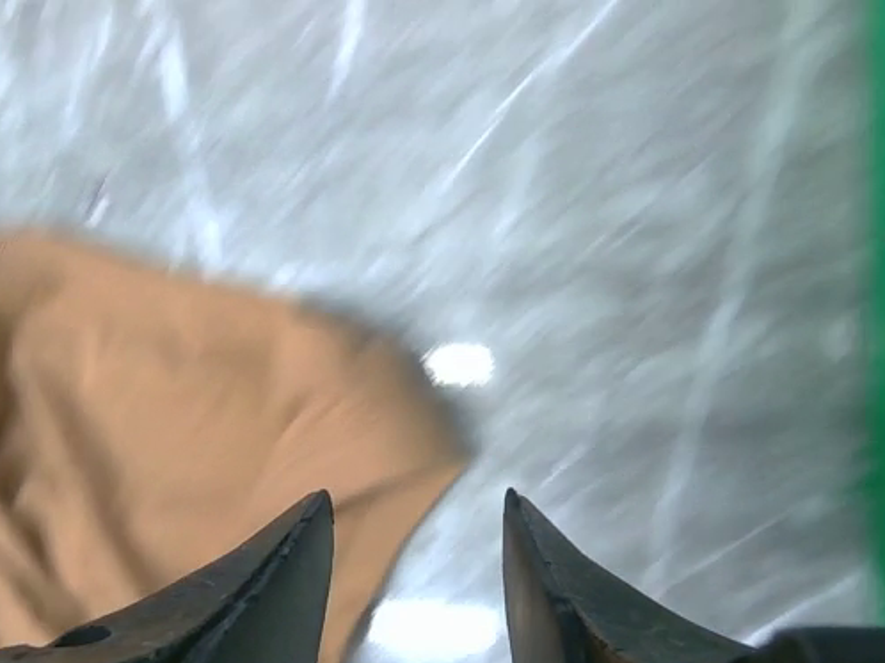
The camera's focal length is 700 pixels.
Question: What is the depth gap between the gripper fingertips and the cloth seen at (111, 416), along the approach direction only? Give it in cm. Tell me briefly.
Answer: 10.2 centimetres from the fingertips.

Question: Determine the left-right offset of the cloth seen at (111, 416) from the fingertips. Give it in cm. Tell me briefly.
Answer: Should be 13.0 centimetres to the left.

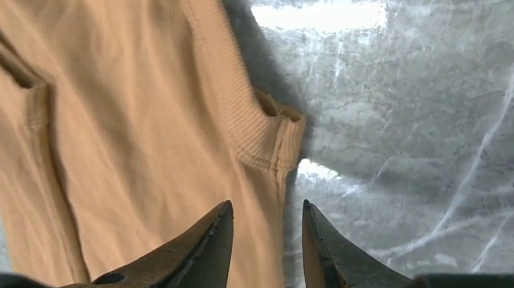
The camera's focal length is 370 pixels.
Question: What is the depth gap between the gripper fingertips and the cloth seen at (118, 121), along the approach direction only? Give it in cm. Tell me briefly.
Answer: 7.1 centimetres from the fingertips.

Question: Determine the left-right offset of the cloth seen at (118, 121) from the fingertips. Give it in cm. Tell me briefly.
Answer: Should be 8.6 centimetres to the left.

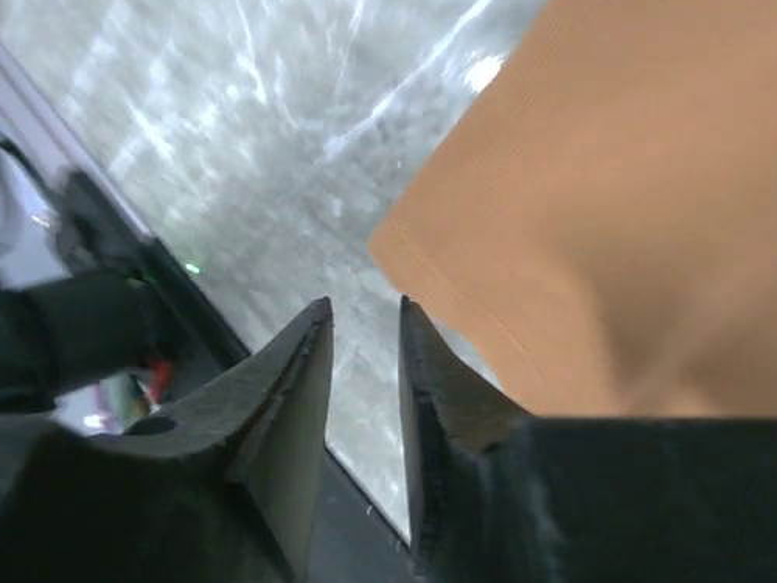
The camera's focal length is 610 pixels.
Question: What is the depth gap between the gripper fingertips and the cloth seen at (637, 223), along the approach direction only? Give it in cm. Tell me briefly.
Answer: 4.1 centimetres from the fingertips.

Question: Determine the left-right offset of the cloth seen at (637, 223) from the fingertips. Give it in cm. Tell me briefly.
Answer: Should be 8.1 centimetres to the right.

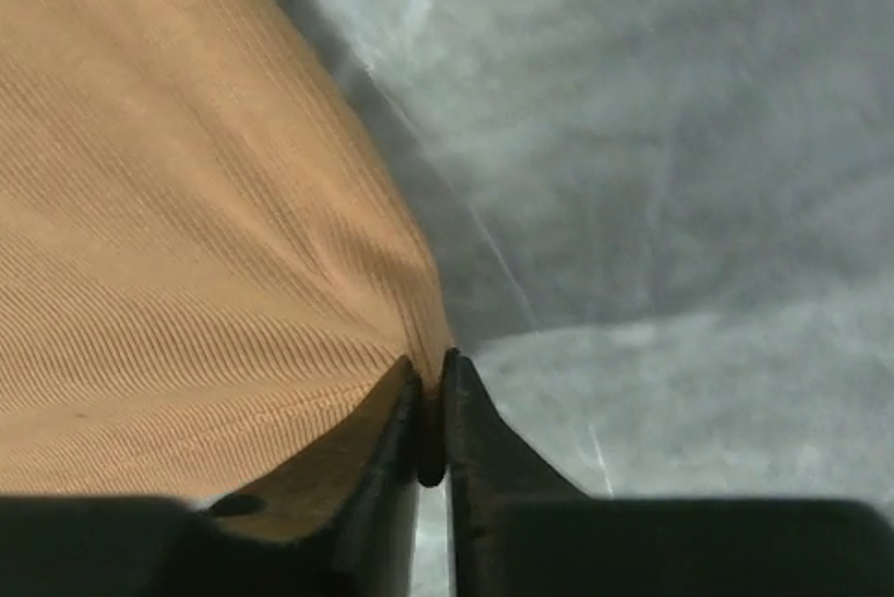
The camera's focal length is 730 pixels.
Question: What is the depth gap between the gripper fingertips and the ribbed cloth seen at (143, 263), along the approach direction only? Give it in cm. Tell me briefly.
Answer: 1.4 centimetres from the fingertips.

Question: Determine the left-right offset of the ribbed cloth seen at (143, 263) from the fingertips. Give it in cm. Tell me briefly.
Answer: Should be 5.8 centimetres to the left.

